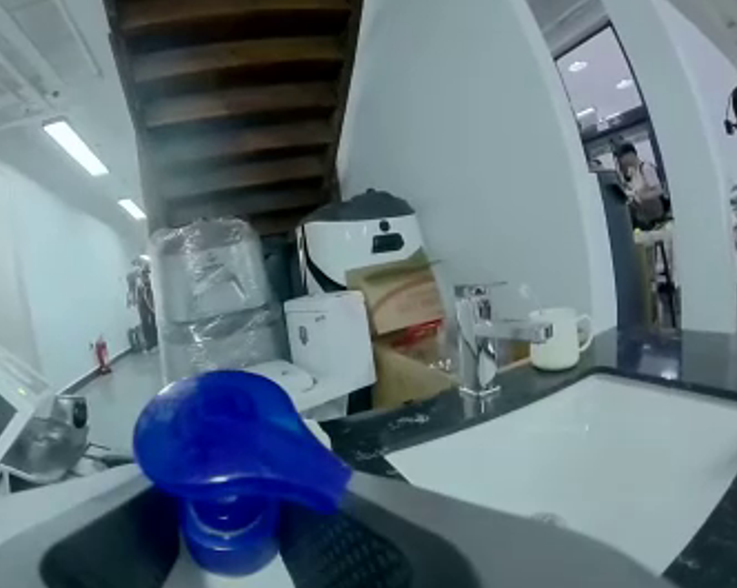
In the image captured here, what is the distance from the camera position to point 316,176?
2.334 m

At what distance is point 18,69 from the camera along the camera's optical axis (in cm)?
98.4

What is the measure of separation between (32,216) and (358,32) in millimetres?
2918

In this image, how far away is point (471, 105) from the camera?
1.273 meters

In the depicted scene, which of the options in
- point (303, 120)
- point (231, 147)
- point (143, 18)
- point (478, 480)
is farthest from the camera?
point (303, 120)

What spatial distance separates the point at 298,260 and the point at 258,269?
0.341m

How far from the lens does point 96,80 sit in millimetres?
1522

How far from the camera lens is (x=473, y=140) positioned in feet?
4.327

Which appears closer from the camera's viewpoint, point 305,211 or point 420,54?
point 420,54

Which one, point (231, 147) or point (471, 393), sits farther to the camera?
point (231, 147)

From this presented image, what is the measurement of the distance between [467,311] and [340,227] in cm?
101.4

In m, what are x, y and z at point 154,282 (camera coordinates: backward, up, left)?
(-1.278, 0.054, 0.940)

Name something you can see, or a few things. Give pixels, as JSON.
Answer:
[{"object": "soap dispenser", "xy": [231, 444]}, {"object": "white sink", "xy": [607, 440]}, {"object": "white mug", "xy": [558, 331]}]

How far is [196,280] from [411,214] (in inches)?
40.56

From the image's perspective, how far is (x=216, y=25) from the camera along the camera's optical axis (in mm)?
1273

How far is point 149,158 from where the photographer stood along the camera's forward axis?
5.358 feet

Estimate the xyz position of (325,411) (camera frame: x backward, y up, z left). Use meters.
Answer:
(-1.199, -0.432, 0.142)

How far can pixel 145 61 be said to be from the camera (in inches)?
48.38
